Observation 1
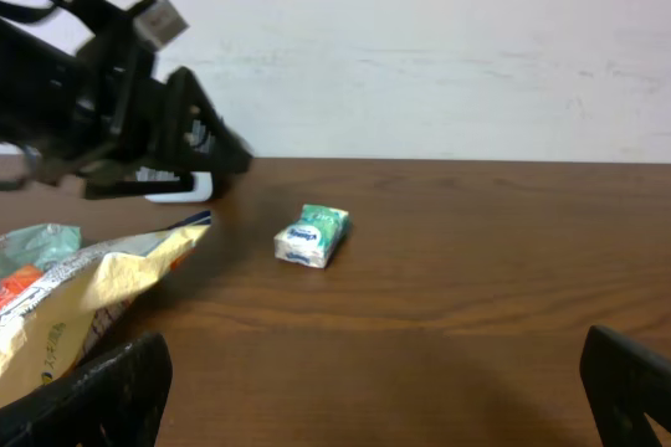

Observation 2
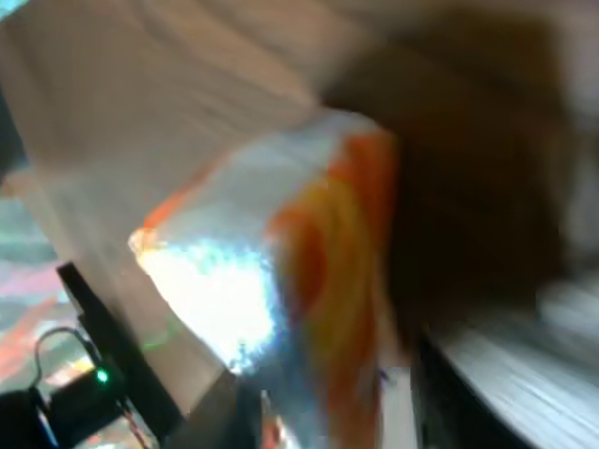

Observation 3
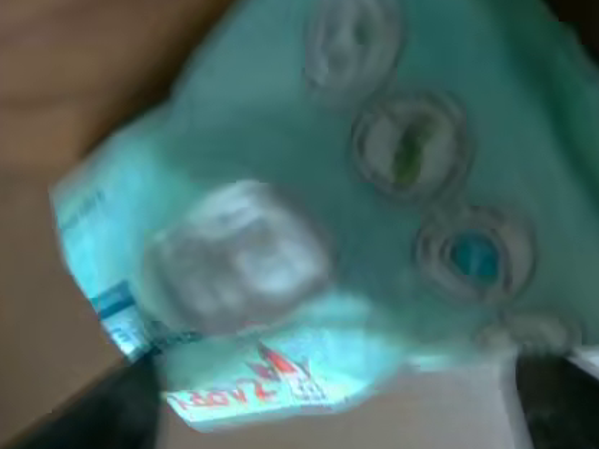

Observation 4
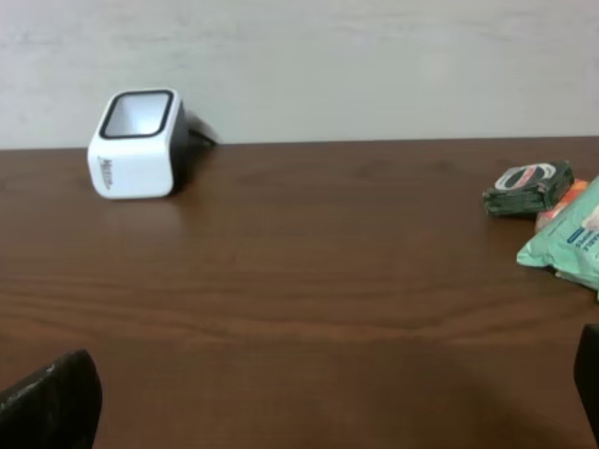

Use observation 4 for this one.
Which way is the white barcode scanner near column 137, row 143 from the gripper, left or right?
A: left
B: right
A
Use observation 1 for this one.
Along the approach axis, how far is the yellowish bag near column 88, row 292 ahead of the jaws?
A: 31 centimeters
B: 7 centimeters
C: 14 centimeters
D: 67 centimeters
C
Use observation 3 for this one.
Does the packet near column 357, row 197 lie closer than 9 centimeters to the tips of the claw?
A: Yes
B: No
A
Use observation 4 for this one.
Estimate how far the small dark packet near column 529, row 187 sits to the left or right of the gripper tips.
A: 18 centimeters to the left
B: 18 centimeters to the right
B
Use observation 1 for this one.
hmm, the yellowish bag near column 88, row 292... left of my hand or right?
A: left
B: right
A
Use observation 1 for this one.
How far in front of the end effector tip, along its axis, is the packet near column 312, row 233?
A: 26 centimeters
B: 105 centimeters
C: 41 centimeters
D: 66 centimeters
A
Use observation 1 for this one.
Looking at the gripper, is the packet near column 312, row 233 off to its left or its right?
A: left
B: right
A
